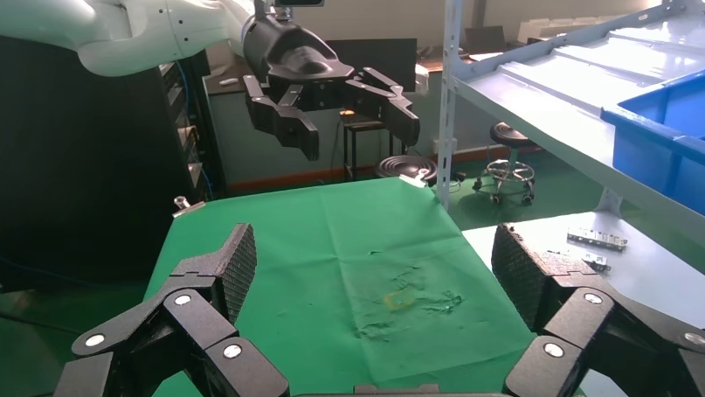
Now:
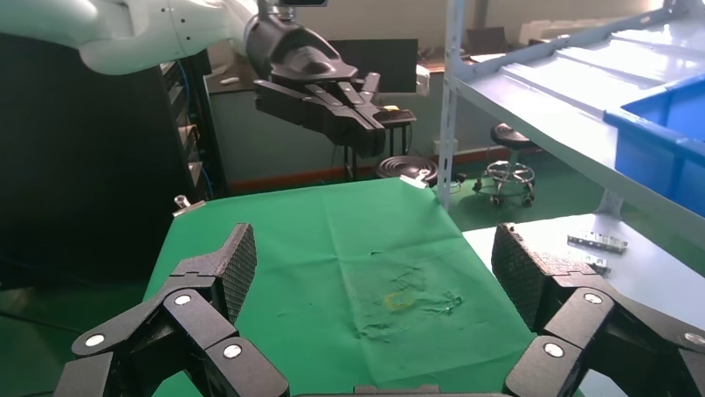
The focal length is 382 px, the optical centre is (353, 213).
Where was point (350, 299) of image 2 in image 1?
[350, 299]
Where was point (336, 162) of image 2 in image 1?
[336, 162]
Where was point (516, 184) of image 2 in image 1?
[516, 182]
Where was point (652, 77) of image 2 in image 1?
[650, 74]
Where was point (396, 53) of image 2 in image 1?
[394, 53]
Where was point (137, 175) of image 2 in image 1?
[137, 176]
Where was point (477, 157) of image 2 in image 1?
[477, 156]
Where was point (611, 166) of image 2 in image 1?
[610, 164]
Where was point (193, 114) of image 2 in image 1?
[192, 116]
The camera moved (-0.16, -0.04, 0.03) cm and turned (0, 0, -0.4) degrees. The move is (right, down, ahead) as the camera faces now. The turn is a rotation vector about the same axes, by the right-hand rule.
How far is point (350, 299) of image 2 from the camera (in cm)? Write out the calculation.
In image 1: (350, 299)
Lens distortion: small
Corrected for the turn = (350, 299) rotated by (0, 0, 0.4) degrees = (349, 299)
Shift in x = 349 - 350 = -1 px, too small to triangulate
Depth by eye ≈ 61.0 cm
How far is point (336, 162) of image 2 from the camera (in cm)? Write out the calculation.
In image 1: (336, 162)
Lens distortion: small
Corrected for the turn = (336, 162) rotated by (0, 0, 0.4) degrees = (336, 162)
Shift in x = 336 - 336 = 0 px, too small to triangulate
Depth by eye ≈ 260.4 cm
